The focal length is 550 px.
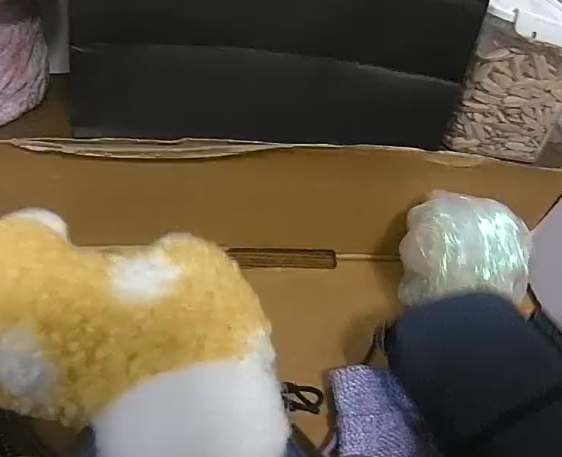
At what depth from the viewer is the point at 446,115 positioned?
0.375 m

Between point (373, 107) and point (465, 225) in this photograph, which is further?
point (373, 107)

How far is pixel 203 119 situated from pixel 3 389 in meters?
0.260

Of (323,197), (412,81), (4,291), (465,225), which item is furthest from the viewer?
(412,81)

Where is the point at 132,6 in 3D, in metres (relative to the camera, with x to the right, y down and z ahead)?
(-0.082, -0.133, 0.300)

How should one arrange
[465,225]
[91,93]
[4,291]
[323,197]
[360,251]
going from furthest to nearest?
[91,93], [360,251], [323,197], [465,225], [4,291]

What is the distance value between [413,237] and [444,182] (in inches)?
1.33

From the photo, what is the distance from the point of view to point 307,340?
0.249 m

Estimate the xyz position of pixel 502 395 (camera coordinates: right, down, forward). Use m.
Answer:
(0.084, 0.058, 0.187)

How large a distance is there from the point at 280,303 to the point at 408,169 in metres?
0.089

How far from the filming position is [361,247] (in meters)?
0.291

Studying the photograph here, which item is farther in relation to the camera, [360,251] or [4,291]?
[360,251]

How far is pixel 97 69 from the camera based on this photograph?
31.8 cm

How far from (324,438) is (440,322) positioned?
0.067m

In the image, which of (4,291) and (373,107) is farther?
(373,107)

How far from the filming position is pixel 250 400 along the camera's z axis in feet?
0.406

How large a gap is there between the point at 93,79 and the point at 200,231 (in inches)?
5.28

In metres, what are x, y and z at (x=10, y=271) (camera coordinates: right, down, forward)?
(-0.066, 0.010, 0.124)

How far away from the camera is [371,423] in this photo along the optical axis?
21.0 centimetres

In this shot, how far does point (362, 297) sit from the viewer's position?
27.5cm

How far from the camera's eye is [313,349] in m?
0.246

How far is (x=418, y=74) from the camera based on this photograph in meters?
0.354

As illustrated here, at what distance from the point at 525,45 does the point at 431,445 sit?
28.3 centimetres
